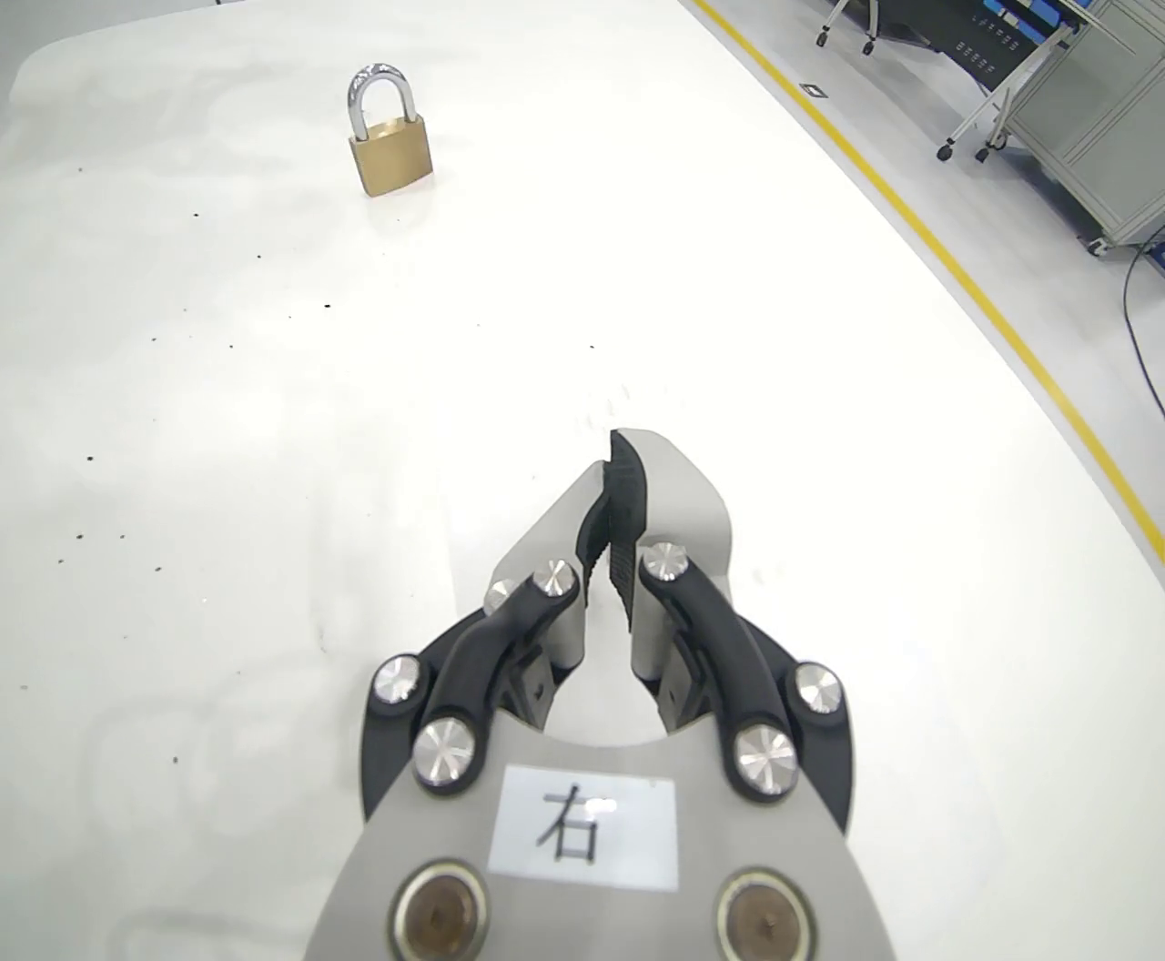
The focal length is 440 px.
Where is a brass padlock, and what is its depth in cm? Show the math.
Location: (391, 145)
Endpoints: (348, 139), (420, 115)
Span in the image = √((420 - 348)² + (139 - 115)²) = 76 px
Actual span ≈ 4.3 cm
Distance from the camera = focal length · actual span / span in the image = 440 · 4.3 / 76 = 24.9 cm
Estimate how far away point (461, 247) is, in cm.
24.6
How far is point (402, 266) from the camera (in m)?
0.235
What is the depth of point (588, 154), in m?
0.298
